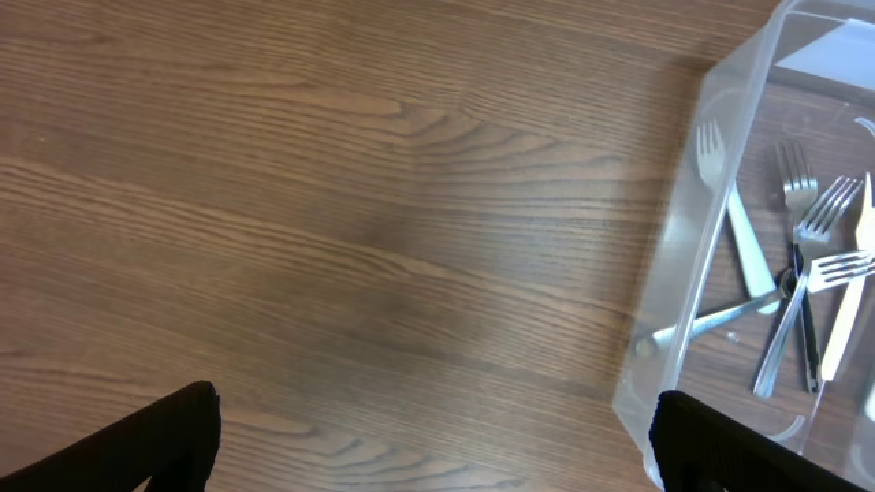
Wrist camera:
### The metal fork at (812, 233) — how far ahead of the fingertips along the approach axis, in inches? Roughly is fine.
10 inches.

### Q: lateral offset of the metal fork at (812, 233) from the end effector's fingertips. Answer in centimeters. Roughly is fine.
31 centimeters right.

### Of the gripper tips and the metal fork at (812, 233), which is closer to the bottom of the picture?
The gripper tips.

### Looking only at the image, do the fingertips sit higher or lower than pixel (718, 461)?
Higher.

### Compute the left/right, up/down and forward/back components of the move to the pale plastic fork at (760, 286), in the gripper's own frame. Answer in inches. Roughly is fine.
10 inches right, then 4 inches down, then 9 inches forward.

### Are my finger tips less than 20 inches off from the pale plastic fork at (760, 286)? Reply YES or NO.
YES.

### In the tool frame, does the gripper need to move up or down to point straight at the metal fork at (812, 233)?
Down.

